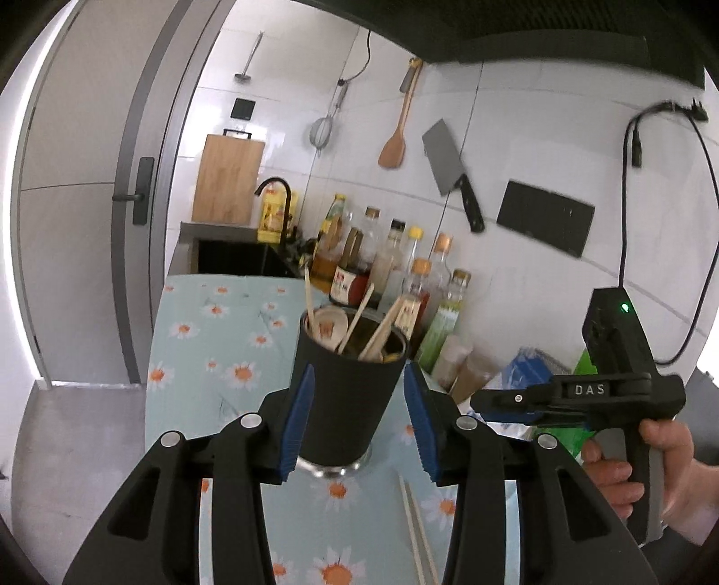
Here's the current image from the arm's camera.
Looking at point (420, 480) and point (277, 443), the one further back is point (420, 480).
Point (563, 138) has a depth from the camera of 31.8 cm.
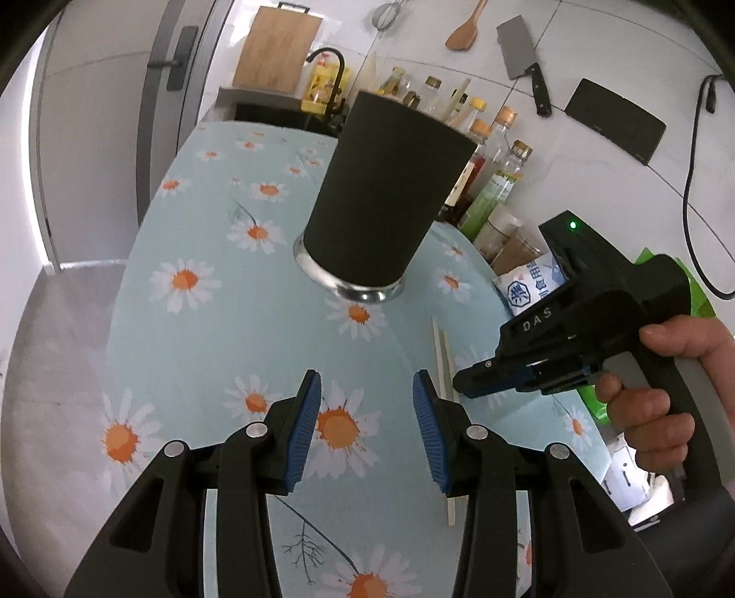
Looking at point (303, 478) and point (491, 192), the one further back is point (491, 192).
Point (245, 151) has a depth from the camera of 40.9 cm.
